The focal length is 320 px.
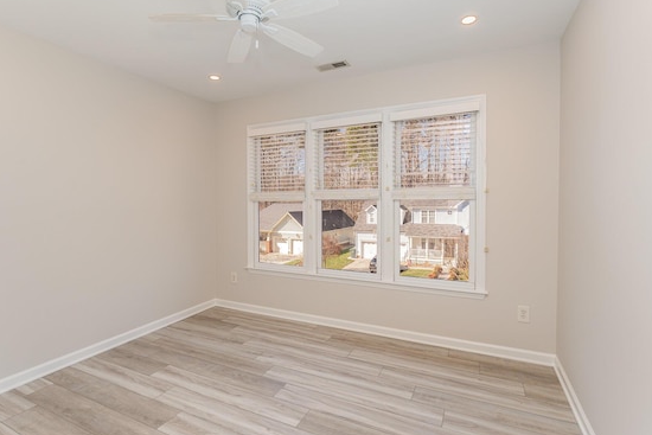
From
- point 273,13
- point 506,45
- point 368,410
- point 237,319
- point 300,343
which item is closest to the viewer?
point 273,13

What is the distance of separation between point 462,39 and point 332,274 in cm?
243

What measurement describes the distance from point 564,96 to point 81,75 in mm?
3858

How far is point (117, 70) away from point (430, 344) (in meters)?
3.87

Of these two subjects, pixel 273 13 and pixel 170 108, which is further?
pixel 170 108

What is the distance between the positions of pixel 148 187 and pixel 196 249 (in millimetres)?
935

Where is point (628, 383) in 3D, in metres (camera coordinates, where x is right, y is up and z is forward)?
(1.29, -0.71, 1.43)

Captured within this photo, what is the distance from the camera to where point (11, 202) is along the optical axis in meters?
2.29

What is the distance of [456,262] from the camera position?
2982 mm

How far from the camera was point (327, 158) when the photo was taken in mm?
3517

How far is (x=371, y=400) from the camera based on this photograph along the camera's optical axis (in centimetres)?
222

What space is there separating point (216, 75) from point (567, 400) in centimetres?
384

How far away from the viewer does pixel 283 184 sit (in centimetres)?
373

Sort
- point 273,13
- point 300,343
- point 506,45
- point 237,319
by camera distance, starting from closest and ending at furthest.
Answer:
1. point 273,13
2. point 506,45
3. point 300,343
4. point 237,319

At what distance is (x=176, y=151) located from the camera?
3.56m

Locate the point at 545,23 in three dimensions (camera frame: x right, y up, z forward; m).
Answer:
(1.54, 1.37, 2.29)

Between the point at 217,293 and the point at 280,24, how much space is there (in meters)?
3.18

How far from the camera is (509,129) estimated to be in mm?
2699

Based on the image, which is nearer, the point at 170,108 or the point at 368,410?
the point at 368,410

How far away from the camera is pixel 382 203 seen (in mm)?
3191

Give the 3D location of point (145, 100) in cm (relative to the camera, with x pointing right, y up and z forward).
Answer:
(-183, 119, 321)

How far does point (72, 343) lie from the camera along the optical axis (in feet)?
8.79

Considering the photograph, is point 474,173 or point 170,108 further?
point 170,108
